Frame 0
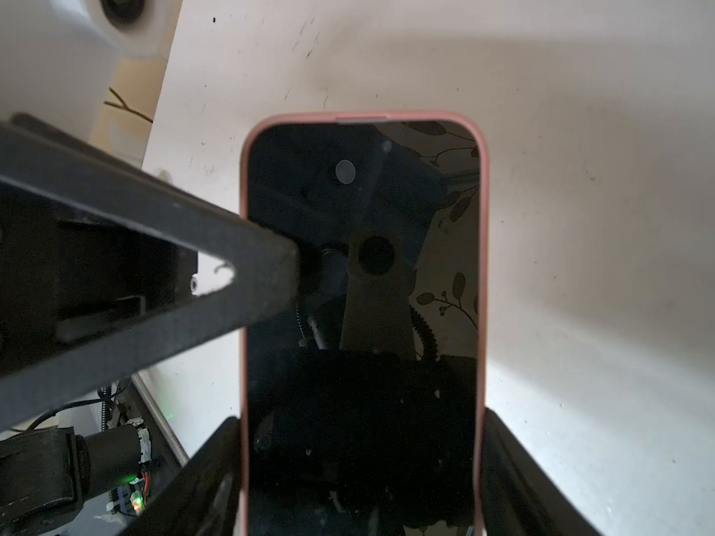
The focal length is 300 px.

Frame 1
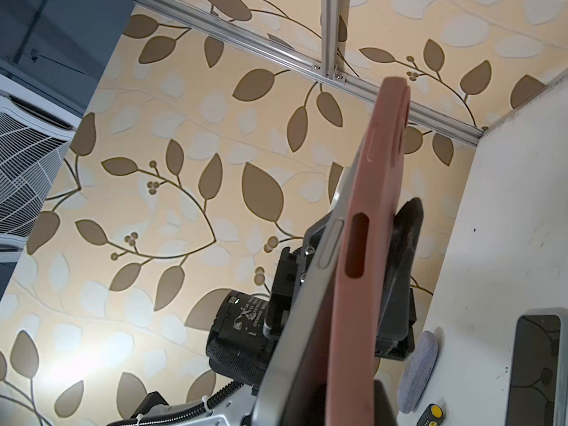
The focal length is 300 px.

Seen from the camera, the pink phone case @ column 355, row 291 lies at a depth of 72mm.
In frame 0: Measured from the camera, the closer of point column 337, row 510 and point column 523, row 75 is point column 337, row 510.
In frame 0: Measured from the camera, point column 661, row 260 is 143mm away.
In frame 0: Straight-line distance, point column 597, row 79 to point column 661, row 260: 94mm.
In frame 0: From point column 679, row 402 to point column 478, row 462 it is 120mm.
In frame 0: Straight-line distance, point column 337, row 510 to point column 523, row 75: 225mm.
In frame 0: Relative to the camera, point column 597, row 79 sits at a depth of 160mm.
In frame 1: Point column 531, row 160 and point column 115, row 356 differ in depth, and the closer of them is point column 531, row 160.
